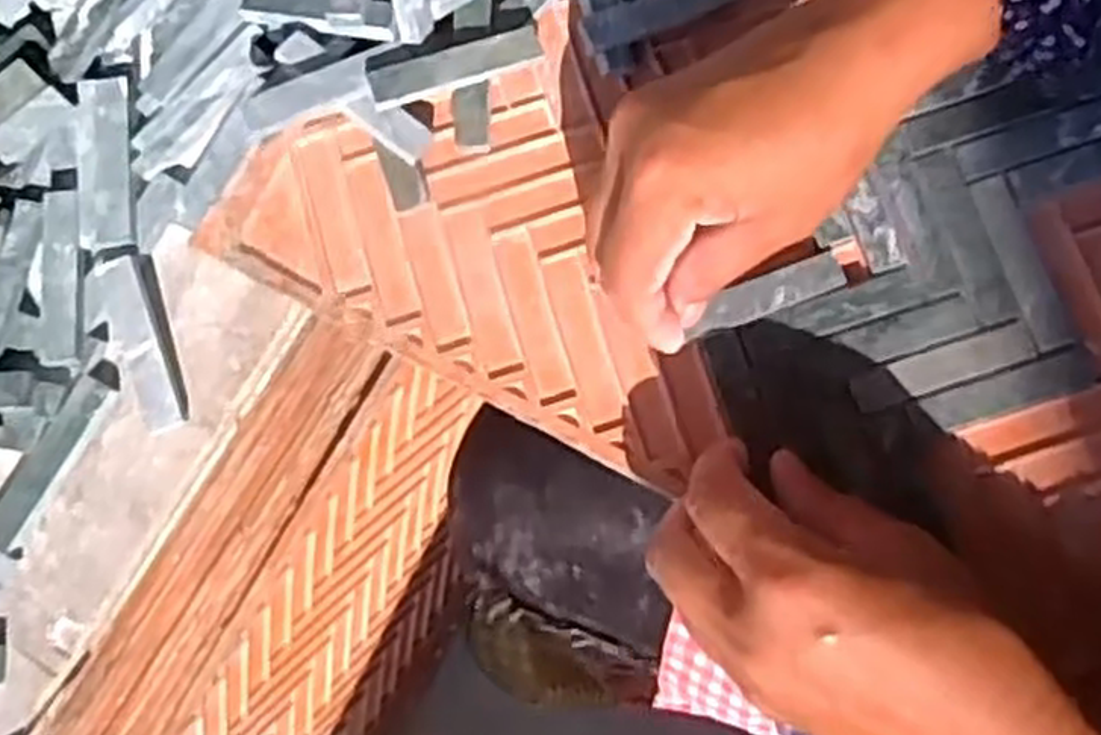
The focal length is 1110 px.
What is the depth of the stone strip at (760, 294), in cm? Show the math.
Edges: (689, 333), (845, 268)
Real size ~ 5.8 cm
Size in pixels = sqrt((845 - 689)**2 + (333 - 268)**2) = 169 px
Distance from the camera = focal length * real size / size in pixels = 1110 * 5.8 / 169 = 38.1 cm
